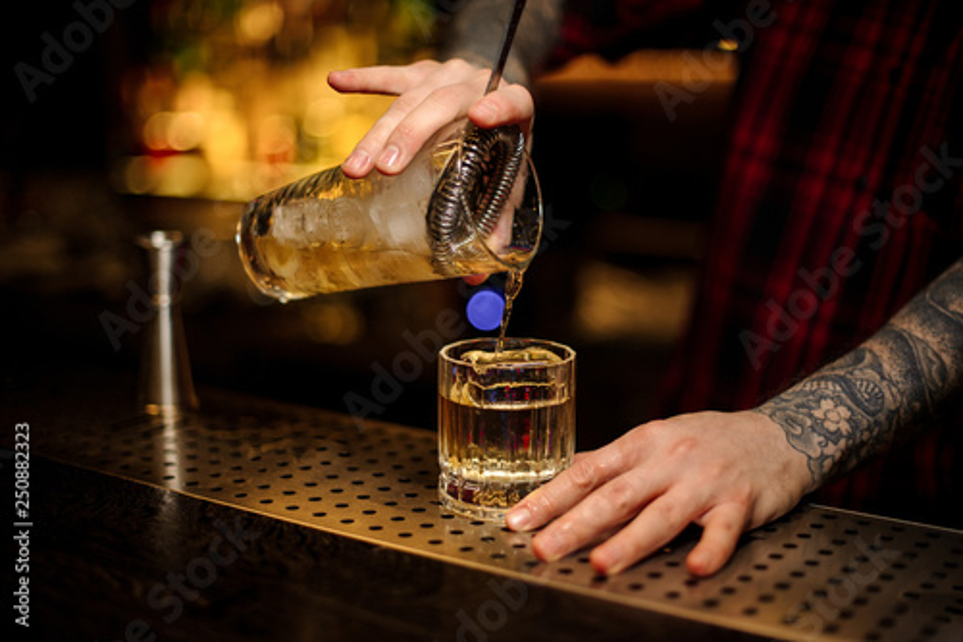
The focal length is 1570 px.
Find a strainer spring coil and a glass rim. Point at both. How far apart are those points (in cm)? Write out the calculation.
Strainer spring coil: at (472, 189), depth ≈ 89.8 cm
Glass rim: at (511, 346), depth ≈ 94.0 cm
Offset across the image ≈ 9.3 cm
Depth offset = 94.0 − 89.8 = 4.2 cm
Straight-line distance = √(offset across the image² + depth offset²) = √(9.3² + 4.2²) = 10.2 cm
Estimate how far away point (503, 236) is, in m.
0.906
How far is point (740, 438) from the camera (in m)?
0.928
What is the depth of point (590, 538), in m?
0.870
